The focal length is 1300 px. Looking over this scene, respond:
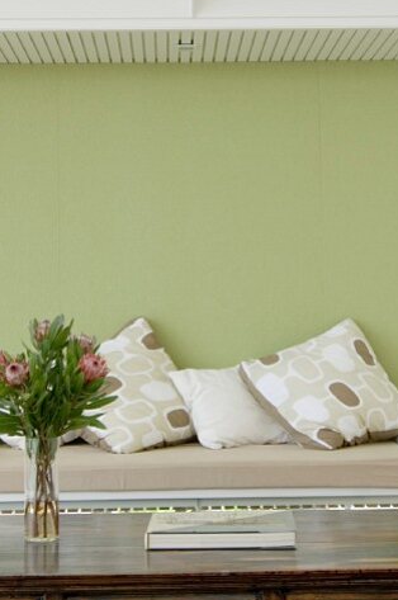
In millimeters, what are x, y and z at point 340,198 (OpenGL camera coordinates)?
(677, 486, -6221)

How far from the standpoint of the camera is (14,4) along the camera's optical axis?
5.21 metres

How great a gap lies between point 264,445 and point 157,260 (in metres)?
1.08

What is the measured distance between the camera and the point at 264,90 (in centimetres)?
622

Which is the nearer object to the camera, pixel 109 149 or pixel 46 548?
pixel 46 548

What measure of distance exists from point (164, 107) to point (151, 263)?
751 mm

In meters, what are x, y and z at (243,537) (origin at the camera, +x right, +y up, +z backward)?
(0.11, -0.60, -3.36)

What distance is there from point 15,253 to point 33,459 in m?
2.74

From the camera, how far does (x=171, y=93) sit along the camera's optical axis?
6196mm

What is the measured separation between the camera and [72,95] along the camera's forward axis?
243 inches

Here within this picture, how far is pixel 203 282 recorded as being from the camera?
6.20 metres

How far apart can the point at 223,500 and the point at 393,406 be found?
1.00 metres

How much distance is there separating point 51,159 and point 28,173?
127 mm

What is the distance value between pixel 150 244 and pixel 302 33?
1316 mm

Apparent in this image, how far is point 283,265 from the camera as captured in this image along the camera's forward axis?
6.21 metres

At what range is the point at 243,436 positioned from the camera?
5646 mm

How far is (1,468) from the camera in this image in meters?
5.19

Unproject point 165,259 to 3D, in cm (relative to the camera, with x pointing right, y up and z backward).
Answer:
(-16, 19, -619)

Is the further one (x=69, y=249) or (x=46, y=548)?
(x=69, y=249)

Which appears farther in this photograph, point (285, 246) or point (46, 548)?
point (285, 246)

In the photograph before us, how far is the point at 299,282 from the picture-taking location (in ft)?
20.4
